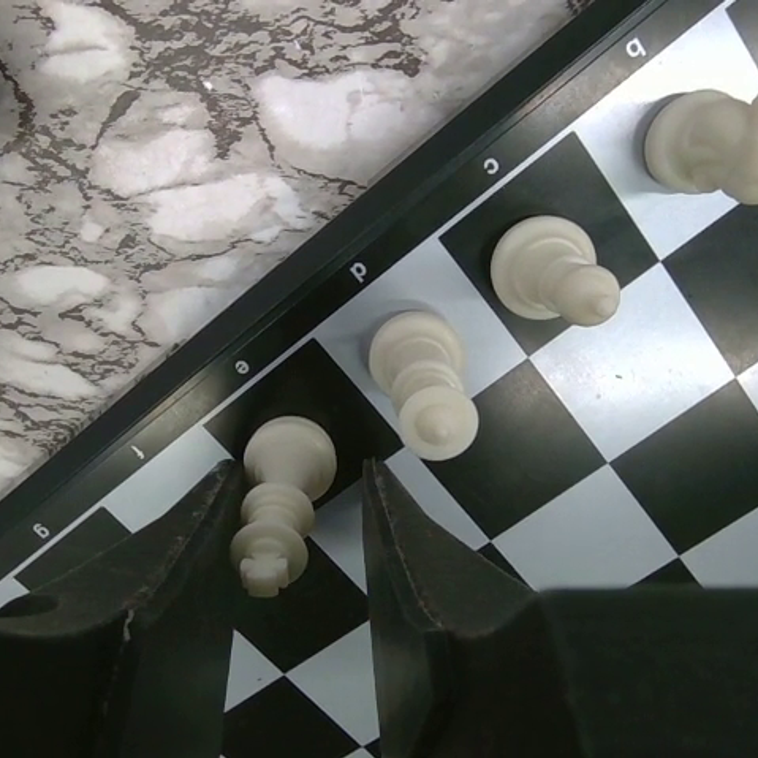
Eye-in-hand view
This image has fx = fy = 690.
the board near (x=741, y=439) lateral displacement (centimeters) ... right: 9.6
